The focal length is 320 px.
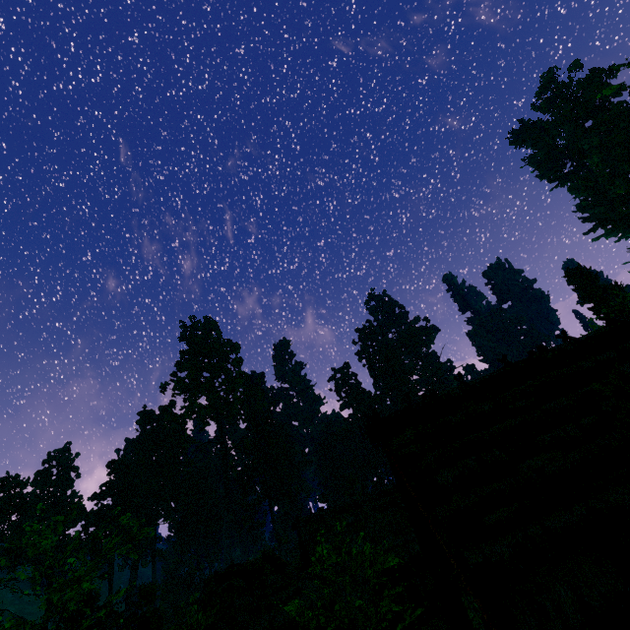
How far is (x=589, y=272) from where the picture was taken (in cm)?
3956

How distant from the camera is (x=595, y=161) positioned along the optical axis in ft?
180

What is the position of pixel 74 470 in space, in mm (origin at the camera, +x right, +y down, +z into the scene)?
(-42000, 27055, 54969)

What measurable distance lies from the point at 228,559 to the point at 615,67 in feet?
209

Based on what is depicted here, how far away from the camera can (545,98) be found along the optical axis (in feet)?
223

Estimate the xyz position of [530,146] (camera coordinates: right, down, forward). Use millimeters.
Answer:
(52833, -41468, 77375)

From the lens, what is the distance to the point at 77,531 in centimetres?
2377

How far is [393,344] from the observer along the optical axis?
7812cm

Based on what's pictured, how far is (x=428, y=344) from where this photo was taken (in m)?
74.1

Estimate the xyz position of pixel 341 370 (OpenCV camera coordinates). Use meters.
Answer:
(6.11, 13.03, 73.81)

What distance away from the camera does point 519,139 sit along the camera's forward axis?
79.7m

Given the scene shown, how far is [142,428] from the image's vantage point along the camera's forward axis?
65938 mm

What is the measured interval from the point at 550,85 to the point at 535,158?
47.2ft

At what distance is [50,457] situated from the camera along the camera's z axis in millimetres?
54344

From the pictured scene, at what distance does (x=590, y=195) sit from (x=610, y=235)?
9885mm

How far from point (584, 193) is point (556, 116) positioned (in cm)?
1766
